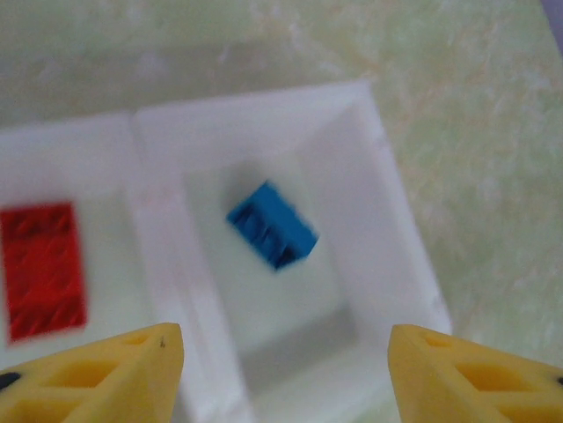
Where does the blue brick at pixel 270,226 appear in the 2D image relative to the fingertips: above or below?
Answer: above
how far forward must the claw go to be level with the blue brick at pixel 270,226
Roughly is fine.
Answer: 4 in
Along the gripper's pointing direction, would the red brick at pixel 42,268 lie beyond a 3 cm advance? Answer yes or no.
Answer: yes
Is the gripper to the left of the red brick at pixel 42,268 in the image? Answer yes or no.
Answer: no
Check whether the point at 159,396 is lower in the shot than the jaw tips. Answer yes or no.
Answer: yes
